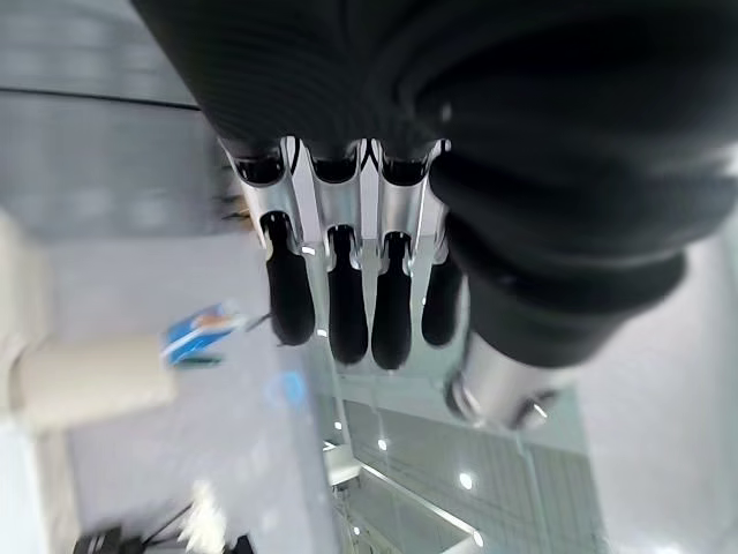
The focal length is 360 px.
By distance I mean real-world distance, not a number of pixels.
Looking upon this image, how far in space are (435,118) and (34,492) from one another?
454mm

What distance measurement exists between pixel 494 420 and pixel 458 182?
0.089 metres

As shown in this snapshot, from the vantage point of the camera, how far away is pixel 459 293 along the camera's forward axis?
0.335 ft

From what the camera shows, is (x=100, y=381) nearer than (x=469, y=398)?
No

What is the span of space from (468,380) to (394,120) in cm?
8.1

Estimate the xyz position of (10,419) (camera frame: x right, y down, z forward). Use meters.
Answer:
(-0.304, 0.099, 0.297)

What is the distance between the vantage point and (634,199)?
0.181 ft

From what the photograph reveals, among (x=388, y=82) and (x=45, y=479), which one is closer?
(x=388, y=82)

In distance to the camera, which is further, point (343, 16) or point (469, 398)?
point (469, 398)

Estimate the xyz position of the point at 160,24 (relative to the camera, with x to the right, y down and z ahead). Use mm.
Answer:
(-36, -47, 60)

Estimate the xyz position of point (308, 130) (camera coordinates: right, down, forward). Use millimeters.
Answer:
(-16, -41, 86)

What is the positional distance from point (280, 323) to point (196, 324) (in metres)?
0.330

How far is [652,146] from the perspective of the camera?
0.156 feet

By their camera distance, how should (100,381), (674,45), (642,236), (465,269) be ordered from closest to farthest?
(674,45) → (642,236) → (465,269) → (100,381)

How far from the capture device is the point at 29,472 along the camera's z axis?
316 mm

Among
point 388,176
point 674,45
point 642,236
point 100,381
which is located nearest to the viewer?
point 674,45

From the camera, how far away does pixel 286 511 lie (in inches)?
19.60

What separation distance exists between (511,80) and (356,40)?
0.023 m

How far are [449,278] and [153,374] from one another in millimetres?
357

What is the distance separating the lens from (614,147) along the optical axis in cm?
4.8

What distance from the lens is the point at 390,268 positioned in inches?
5.42

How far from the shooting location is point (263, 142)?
0.103 metres

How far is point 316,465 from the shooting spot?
1.740 ft
